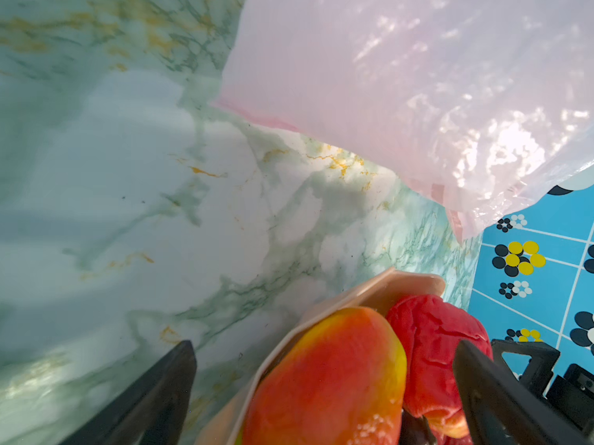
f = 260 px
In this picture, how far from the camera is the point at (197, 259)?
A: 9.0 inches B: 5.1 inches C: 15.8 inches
B
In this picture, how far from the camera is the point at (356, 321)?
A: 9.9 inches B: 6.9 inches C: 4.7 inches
C
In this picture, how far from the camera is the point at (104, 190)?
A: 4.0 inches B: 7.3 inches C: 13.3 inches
A
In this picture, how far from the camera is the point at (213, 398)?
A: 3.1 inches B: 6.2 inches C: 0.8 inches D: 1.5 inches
B
